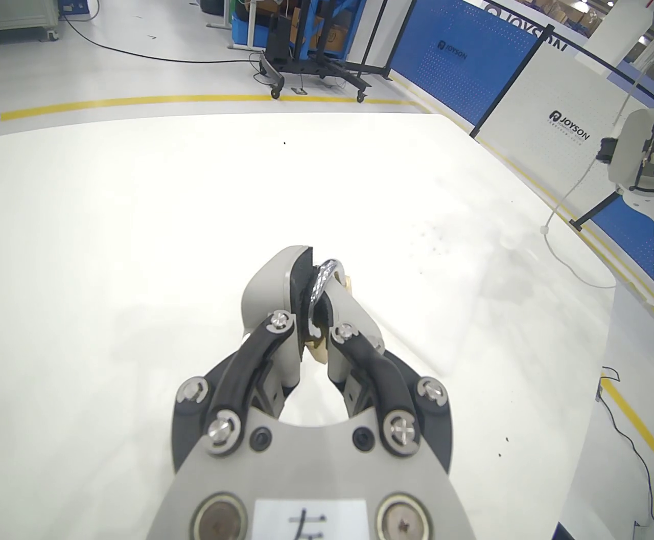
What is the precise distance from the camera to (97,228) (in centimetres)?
20.3

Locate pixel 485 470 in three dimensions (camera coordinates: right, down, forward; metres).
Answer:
(0.147, 0.175, 0.198)

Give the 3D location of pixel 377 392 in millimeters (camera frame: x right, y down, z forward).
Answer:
(18, 36, 71)

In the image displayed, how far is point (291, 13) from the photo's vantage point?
2.208 metres

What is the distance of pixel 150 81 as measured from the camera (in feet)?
5.284

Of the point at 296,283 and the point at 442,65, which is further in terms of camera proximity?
the point at 442,65

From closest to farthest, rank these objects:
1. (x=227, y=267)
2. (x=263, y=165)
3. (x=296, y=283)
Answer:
(x=296, y=283)
(x=227, y=267)
(x=263, y=165)

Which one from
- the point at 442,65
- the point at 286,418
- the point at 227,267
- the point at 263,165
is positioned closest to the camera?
the point at 286,418

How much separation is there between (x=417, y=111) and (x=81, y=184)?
3409mm

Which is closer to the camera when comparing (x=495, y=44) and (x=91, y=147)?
(x=91, y=147)

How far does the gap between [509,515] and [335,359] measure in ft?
0.842

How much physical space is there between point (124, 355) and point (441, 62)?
3.819 m

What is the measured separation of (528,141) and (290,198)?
322.9 cm

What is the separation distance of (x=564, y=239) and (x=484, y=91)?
2.995 m

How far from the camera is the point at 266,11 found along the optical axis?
2.194 meters

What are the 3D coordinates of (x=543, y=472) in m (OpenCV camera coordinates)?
(0.223, 0.198, 0.212)

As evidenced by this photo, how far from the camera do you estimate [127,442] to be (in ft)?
0.465

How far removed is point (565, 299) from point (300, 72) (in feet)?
8.548

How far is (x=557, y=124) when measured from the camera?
2.075 meters

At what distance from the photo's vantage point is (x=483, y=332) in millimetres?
276

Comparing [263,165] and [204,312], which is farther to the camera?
[263,165]

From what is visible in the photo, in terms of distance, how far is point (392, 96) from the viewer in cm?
276.6

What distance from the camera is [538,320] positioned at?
1.054 ft
